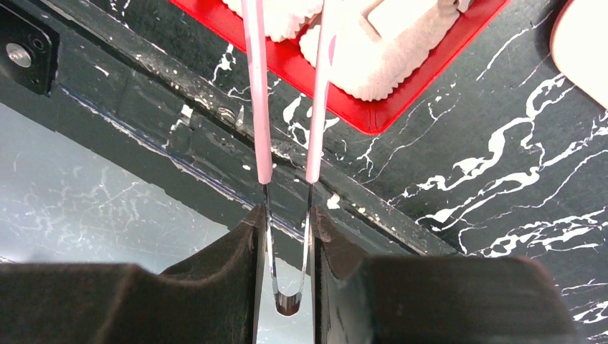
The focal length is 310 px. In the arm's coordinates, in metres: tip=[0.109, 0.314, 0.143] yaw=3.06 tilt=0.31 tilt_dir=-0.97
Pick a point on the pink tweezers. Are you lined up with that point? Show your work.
Pink tweezers: at (258, 89)
Going straight down, the gripper lands at: (324, 104)
Gap right in the picture ≈ -0.010 m
Gap up in the picture ≈ 0.060 m
Picture right, in the arm's axes = (cos(yaw), sin(yaw)) = (cos(3.06), sin(3.06)) = (-0.997, 0.082)
Picture up, in the arm's axes = (-sin(yaw), cos(yaw)) = (-0.082, -0.997)
Move = gap right × picture right + gap up × picture up = -0.010 × (-0.997, 0.082) + 0.060 × (-0.082, -0.997) = (0.005, -0.061) m
Target = tip + move = (0.109, 0.314) + (0.005, -0.061) = (0.114, 0.253) m
Length of the move = √(0.005² + (-0.061)²) = 0.061 m
Lined up (within 0.02 m)? 0.061 ≥ 0.02, so no
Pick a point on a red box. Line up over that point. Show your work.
Red box: at (370, 116)
Going straight down, the gripper lands at: (324, 104)
Gap right in the picture ≈ 0.035 m
Gap up in the picture ≈ 0.011 m, ignoring height (the point only appears below the landing spot because of the viewpoint)
Picture right, in the arm's axes = (cos(yaw), sin(yaw)) = (cos(3.06), sin(3.06)) = (-0.997, 0.082)
Picture up, in the arm's axes = (-sin(yaw), cos(yaw)) = (-0.082, -0.997)
Move = gap right × picture right + gap up × picture up = 0.035 × (-0.997, 0.082) + 0.011 × (-0.082, -0.997) = (-0.036, -0.008) m
Target = tip + move = (0.109, 0.314) + (-0.036, -0.008) = (0.073, 0.306) m
Length of the move = √((-0.036)² + (-0.008)²) = 0.037 m
Already lined up (within 0.02 m)? 0.037 ≥ 0.02, so no
